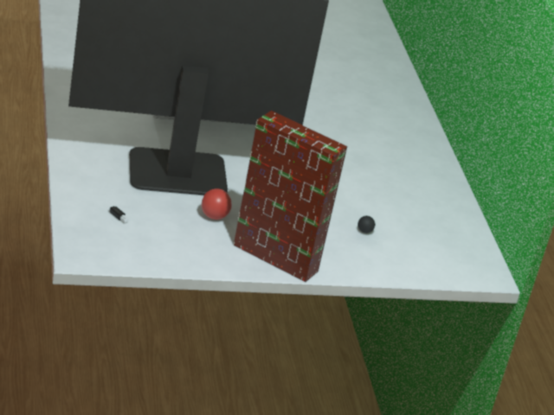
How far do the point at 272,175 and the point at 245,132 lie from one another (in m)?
0.55

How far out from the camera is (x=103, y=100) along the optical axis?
321.4 cm

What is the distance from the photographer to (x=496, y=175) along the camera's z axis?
3.35 m

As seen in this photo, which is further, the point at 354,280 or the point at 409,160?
the point at 409,160

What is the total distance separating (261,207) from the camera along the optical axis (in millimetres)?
3058

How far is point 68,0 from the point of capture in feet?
13.01

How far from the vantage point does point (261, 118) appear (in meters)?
2.98

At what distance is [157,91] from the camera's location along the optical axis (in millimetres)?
3214

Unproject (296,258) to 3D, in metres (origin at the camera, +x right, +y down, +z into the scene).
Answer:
(0.041, 0.107, 3.063)

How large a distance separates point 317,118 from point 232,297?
0.95m

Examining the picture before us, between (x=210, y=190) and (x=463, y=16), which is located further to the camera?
(x=463, y=16)

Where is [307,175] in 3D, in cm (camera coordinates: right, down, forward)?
(6.2, -6.4, 296.0)

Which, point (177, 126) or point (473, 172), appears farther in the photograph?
point (473, 172)

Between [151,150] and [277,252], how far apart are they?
47.8 centimetres

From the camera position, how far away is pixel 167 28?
10.267 feet

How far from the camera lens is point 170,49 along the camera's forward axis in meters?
3.16

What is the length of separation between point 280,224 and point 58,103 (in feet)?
2.48
